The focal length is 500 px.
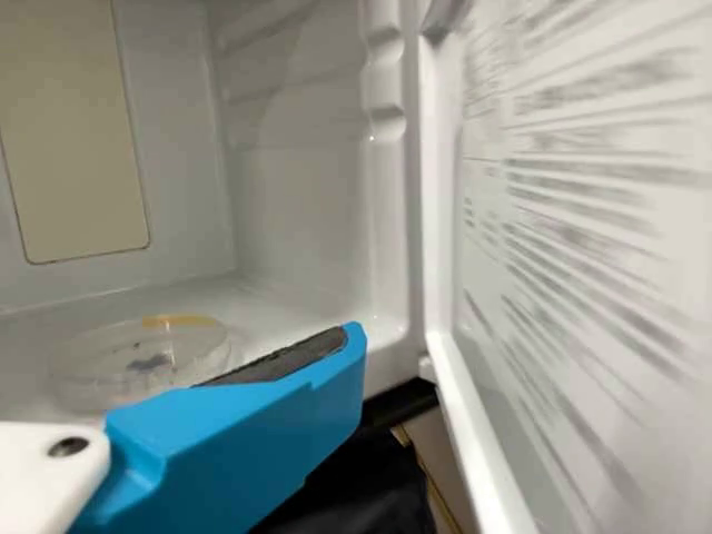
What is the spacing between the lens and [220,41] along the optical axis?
43.7 cm

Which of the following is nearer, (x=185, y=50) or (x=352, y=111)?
(x=352, y=111)

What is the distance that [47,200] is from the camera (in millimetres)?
410

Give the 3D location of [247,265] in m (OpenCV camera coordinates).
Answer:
(-0.103, -0.001, 0.478)

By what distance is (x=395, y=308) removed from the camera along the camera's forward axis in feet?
0.98

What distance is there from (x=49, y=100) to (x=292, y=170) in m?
0.20

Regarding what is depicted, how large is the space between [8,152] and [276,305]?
238 millimetres

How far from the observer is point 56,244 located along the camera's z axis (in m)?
0.42

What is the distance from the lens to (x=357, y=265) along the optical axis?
32.4 centimetres

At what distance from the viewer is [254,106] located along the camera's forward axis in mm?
406

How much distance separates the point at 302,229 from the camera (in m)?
0.38

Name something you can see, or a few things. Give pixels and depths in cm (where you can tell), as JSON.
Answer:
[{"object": "dish", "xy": [139, 365]}, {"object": "cabinet", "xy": [295, 189], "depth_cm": 37.5}]

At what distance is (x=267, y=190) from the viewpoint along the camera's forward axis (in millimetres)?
413

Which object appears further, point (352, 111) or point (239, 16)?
point (239, 16)

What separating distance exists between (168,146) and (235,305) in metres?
0.16

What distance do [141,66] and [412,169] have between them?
29.5cm

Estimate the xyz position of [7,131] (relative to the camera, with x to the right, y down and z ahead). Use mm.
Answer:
(-269, -104, 388)
